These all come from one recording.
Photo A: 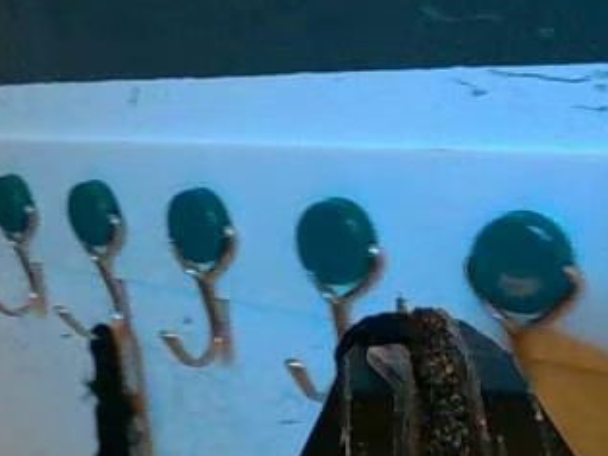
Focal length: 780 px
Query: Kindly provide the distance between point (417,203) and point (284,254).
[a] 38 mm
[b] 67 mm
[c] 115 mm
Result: a
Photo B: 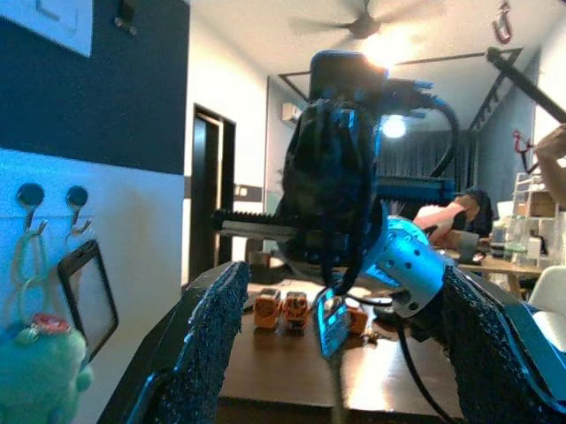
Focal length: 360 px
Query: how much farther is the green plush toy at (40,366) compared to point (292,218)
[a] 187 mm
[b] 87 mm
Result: b
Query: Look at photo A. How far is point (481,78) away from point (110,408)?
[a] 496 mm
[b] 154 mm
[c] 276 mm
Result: b
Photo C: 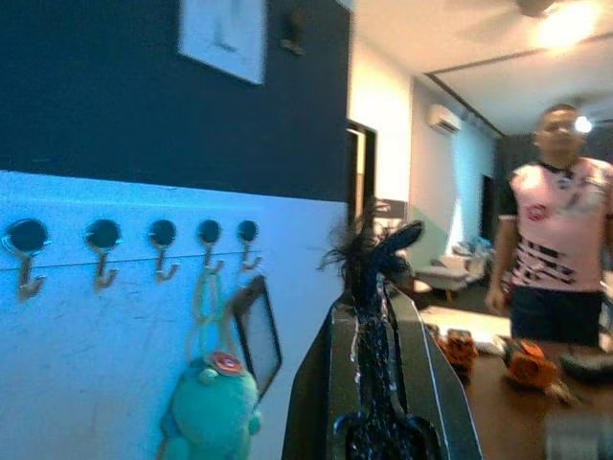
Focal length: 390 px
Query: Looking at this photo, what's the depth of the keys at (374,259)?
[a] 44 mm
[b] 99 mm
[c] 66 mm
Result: b
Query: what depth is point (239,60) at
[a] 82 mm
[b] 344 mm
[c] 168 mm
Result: b
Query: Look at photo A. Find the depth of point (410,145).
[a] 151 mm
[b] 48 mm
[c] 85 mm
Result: a
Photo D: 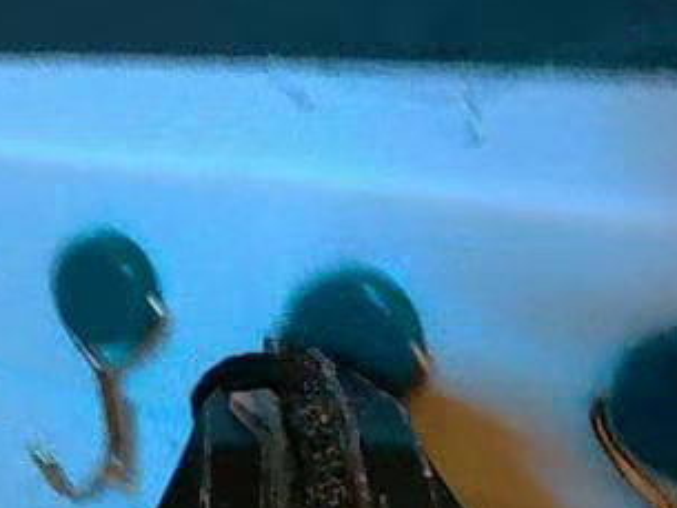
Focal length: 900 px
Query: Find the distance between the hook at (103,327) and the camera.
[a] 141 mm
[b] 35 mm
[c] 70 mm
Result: a
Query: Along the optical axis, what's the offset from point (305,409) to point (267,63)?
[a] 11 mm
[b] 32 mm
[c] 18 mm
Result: b
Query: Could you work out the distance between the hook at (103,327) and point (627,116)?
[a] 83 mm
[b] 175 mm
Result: a
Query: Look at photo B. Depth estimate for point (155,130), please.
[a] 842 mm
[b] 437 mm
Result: b
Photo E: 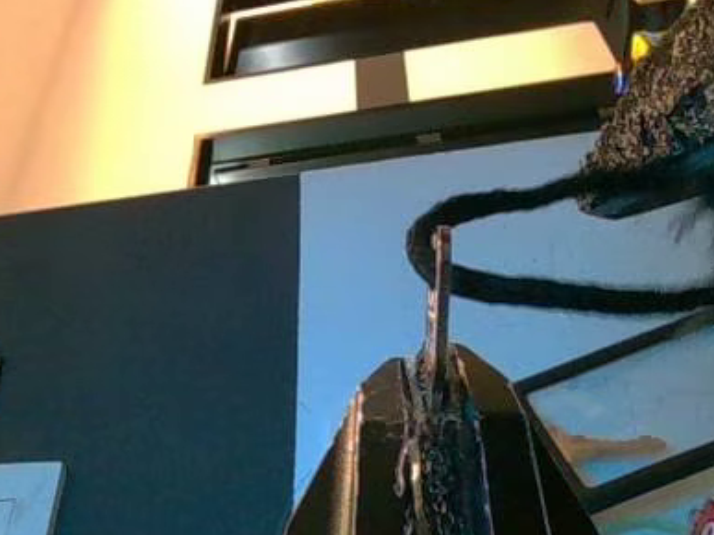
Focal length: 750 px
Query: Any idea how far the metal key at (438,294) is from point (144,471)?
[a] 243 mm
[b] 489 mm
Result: a
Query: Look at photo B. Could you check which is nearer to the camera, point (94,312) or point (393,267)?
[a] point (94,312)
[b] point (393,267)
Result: b
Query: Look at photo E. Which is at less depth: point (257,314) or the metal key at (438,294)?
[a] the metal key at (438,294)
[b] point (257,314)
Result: a
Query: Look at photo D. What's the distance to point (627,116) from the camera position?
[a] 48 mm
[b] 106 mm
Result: b
